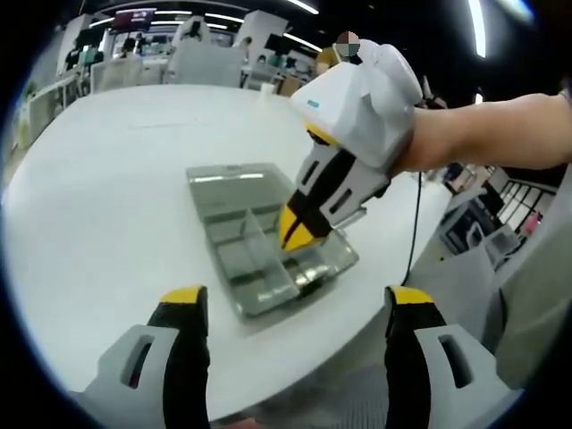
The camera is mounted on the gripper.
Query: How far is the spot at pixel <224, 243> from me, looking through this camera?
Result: 0.23 metres
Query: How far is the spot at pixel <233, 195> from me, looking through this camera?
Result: 0.27 metres
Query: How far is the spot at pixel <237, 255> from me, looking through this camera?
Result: 0.23 metres
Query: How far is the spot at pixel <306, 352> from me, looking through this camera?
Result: 0.17 metres
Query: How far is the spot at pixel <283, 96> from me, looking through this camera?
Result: 1.11 metres
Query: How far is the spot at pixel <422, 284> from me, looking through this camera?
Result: 0.27 metres
